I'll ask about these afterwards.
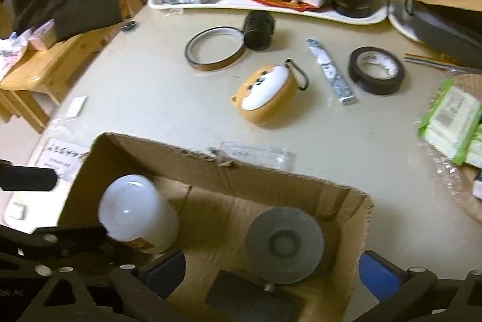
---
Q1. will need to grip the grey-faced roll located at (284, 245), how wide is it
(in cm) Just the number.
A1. 5.8

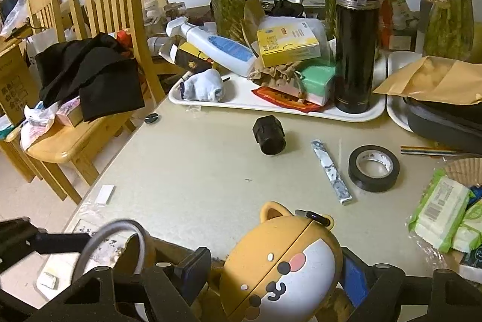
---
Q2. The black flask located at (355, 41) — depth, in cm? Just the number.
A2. 35.6

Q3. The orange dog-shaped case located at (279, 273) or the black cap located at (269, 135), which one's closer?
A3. orange dog-shaped case

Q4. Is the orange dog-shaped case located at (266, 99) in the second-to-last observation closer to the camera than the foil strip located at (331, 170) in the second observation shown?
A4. yes

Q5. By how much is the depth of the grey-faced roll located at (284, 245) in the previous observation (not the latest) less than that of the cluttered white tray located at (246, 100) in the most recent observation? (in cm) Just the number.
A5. 30.6

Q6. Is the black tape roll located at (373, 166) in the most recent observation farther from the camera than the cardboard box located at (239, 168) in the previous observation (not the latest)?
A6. yes

